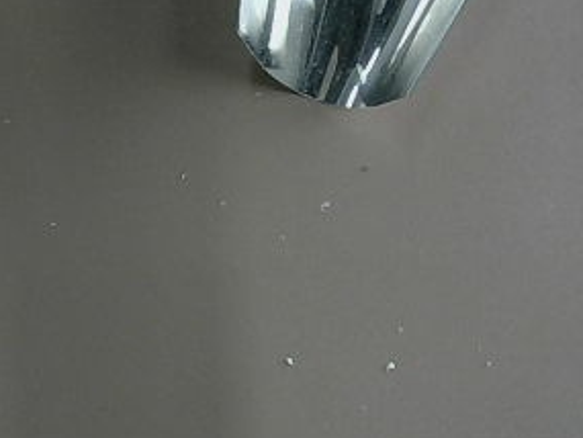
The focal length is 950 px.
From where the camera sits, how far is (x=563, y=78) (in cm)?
35.6

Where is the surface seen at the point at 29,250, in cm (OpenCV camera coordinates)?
(-10.2, 1.2, 37.8)

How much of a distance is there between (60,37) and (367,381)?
0.588 feet

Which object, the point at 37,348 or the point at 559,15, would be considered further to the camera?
the point at 37,348

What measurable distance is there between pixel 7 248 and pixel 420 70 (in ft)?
0.574

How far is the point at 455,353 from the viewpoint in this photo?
1.200 feet

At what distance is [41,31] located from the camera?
0.373 metres

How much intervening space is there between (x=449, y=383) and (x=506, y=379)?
0.073 feet

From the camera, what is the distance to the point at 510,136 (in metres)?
0.359

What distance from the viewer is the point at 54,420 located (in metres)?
0.381

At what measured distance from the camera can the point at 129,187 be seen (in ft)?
1.225

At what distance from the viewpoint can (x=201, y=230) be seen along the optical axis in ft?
1.220

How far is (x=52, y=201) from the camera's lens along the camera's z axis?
0.376m

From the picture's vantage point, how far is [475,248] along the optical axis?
36.3 cm

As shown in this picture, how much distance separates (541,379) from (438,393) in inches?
1.57

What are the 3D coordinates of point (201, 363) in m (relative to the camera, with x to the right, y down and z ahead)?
(-0.035, 0.056, 0.375)

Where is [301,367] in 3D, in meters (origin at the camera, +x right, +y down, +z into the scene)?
(0.004, 0.058, 0.371)

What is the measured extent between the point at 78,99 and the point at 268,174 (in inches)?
3.14

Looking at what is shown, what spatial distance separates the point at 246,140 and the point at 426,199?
0.241 ft
